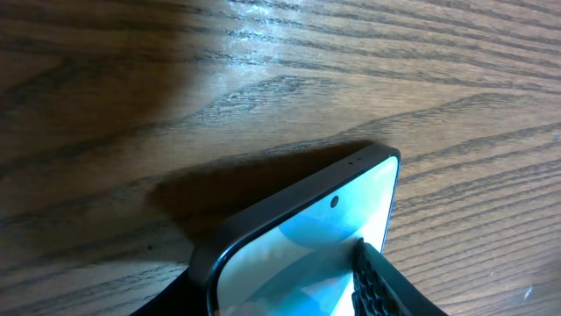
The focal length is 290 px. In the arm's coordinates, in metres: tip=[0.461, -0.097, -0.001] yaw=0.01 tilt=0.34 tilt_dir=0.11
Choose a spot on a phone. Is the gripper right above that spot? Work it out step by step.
Phone: pixel (269, 268)
Where the gripper would land: (278, 259)
Error right in the picture ≈ -0.008 m
Error up in the picture ≈ 0.015 m, ignoring height (the point only appears below the landing spot because of the viewpoint)
Picture right, in the arm's axes = (cos(yaw), sin(yaw)) = (cos(0.01), sin(0.01)) = (1.000, 0.010)
Picture up, in the arm's axes = (-sin(yaw), cos(yaw)) = (-0.010, 1.000)
Move = error right × picture right + error up × picture up = -0.008 × (1.000, 0.010) + 0.015 × (-0.010, 1.000) = (-0.008, 0.015) m
New position = tip + move = (0.461, -0.097) + (-0.008, 0.015) = (0.453, -0.082) m
Distance to move = √((-0.008)² + 0.015²) = 0.017 m
Lined up (within 0.02 m)? 0.017 < 0.02, so yes
